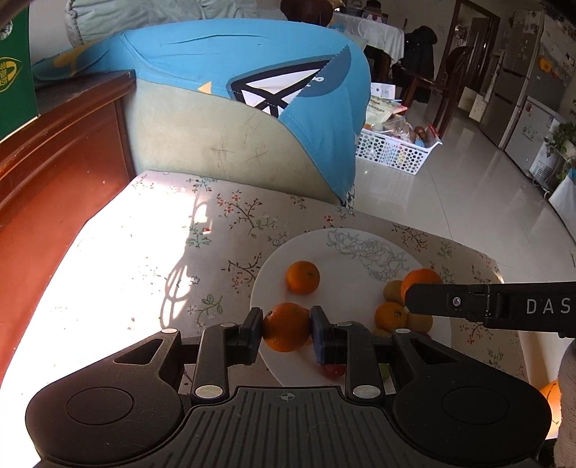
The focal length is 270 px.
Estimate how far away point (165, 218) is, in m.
0.298
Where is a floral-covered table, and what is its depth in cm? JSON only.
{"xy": [151, 252], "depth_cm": 26.5}
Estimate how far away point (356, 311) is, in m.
0.250
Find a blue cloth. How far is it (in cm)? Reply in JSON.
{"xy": [252, 72], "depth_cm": 24.3}
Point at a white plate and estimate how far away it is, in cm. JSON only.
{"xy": [346, 263], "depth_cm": 28.4}
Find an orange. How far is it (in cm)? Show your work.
Position in the image: (286, 331)
Endpoints: (286, 302), (286, 352)
Span in the image = 352 - 302 = 50 px
Physical span ≈ 2.6 cm
Distance = focal length * physical span / span in the image = 270 * 2.6 / 50 = 14.0 cm
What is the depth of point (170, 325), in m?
0.219
